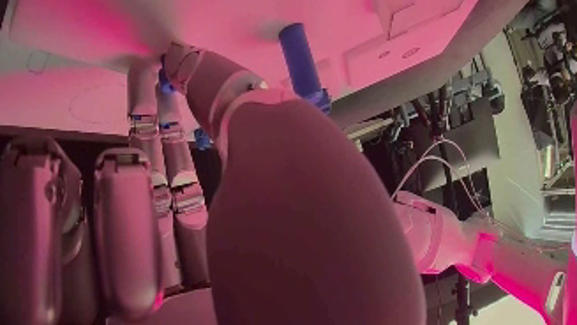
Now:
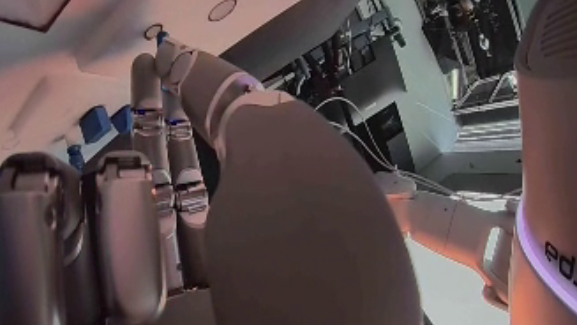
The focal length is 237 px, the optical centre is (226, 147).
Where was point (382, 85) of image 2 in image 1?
[477, 147]
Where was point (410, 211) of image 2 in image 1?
[494, 253]
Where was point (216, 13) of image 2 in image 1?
[406, 52]
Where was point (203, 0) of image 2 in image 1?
[408, 45]
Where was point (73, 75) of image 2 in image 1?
[338, 61]
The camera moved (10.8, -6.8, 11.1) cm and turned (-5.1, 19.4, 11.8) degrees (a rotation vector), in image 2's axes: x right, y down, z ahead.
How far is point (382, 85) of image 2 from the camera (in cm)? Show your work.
Match in image 1: (477, 147)
Lens distortion: too large to triangulate
Depth ≈ 132.0 cm
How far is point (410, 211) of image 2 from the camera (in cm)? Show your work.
Match in image 1: (494, 253)
Lens distortion: too large to triangulate
Depth ≈ 38.5 cm
